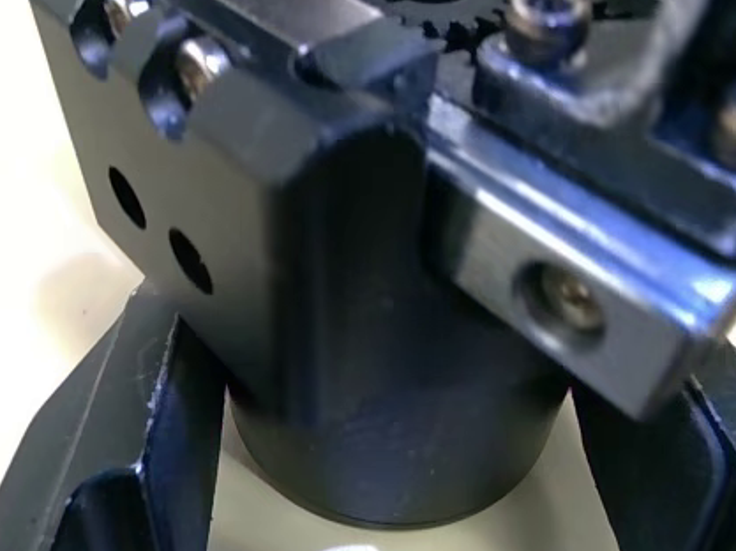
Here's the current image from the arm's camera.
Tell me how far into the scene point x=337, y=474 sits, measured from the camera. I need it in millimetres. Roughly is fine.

75

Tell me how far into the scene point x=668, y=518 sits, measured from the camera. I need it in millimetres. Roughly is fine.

69

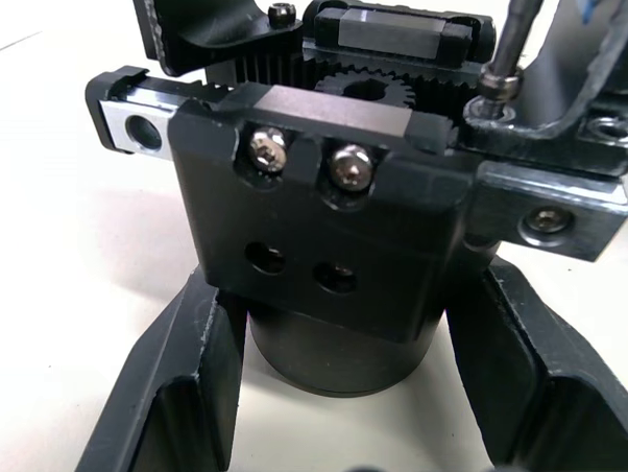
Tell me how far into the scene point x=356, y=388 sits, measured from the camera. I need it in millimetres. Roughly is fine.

85

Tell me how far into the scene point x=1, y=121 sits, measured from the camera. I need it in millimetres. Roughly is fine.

173

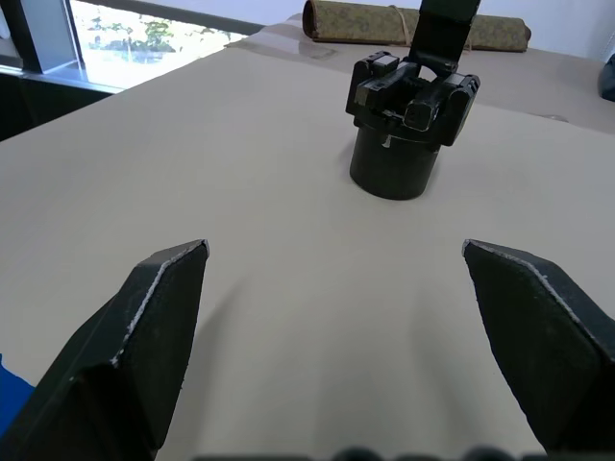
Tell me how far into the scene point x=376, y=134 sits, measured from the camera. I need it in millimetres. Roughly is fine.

201

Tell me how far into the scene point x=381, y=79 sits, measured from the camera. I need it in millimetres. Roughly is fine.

202

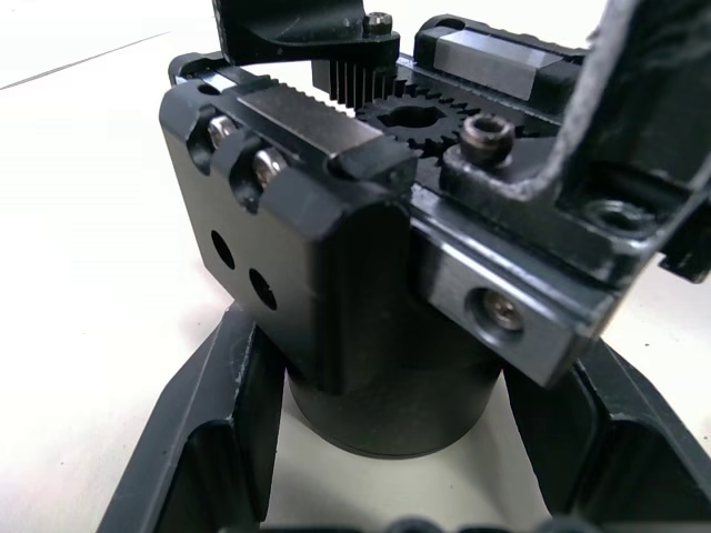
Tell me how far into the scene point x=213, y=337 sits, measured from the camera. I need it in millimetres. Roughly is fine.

68

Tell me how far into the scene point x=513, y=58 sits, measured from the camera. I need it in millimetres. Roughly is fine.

62

